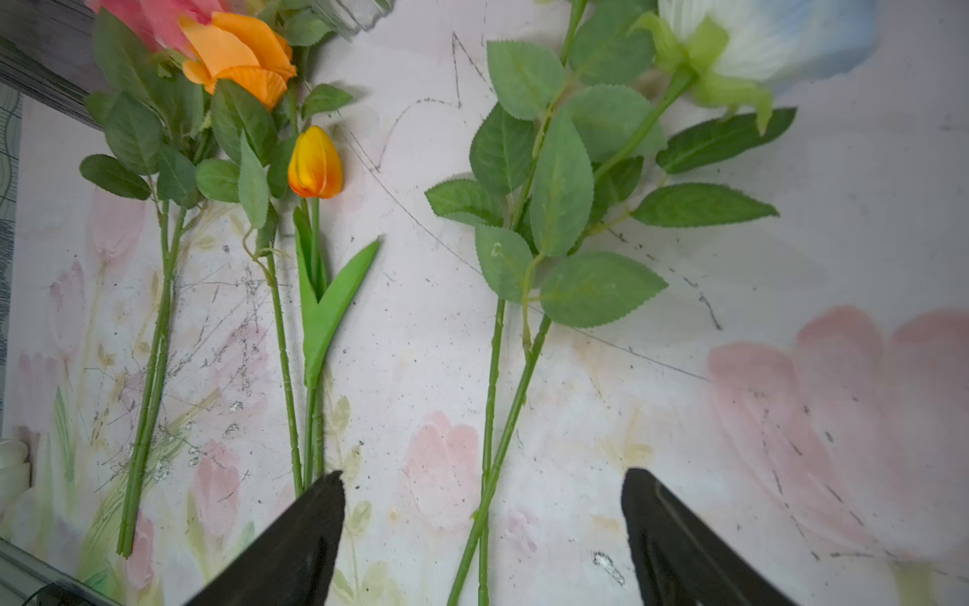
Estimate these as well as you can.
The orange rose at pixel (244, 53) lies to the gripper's left.
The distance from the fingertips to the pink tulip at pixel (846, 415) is 17.0 centimetres.
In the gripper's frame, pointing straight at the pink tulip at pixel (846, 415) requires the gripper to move down.
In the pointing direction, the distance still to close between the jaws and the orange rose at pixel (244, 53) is 21.1 centimetres.
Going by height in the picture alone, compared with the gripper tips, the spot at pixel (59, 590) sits lower.
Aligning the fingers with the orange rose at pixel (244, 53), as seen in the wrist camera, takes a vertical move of 12.2 centimetres up.
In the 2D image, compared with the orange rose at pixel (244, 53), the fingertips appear lower.
